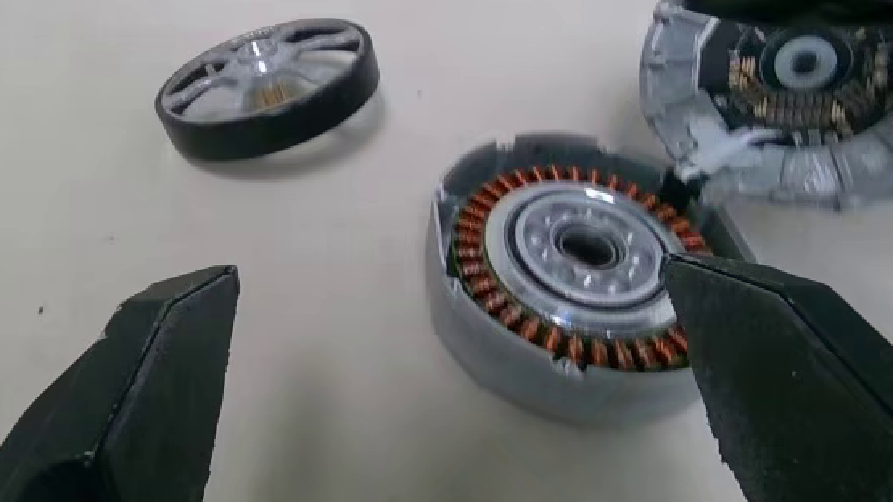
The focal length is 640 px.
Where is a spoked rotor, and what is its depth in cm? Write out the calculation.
Position in the image: (271, 86)
Endpoints: (162, 125), (373, 55)
Span in the image = √((373 - 162)² + (125 - 55)²) = 222 px
True span ≈ 6.8 cm
Distance from the camera = focal length × true span / span in the image = 640 × 6.8 / 222 = 19.6 cm
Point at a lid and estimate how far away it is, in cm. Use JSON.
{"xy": [773, 103], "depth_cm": 15.2}
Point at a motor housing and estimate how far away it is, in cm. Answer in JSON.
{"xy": [572, 271], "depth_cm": 14.1}
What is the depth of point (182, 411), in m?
0.08
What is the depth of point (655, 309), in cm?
13.5
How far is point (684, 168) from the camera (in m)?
0.16
